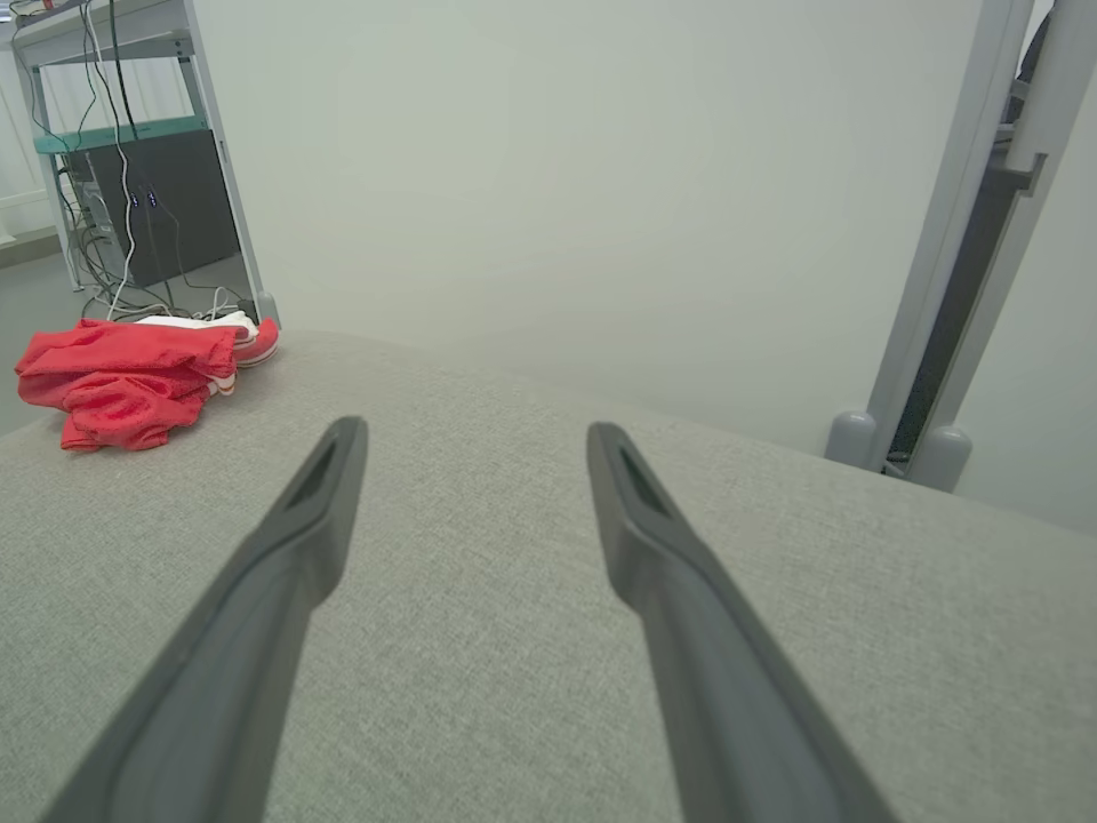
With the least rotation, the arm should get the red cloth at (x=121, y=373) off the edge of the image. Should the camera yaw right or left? right
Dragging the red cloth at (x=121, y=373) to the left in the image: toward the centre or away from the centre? away from the centre
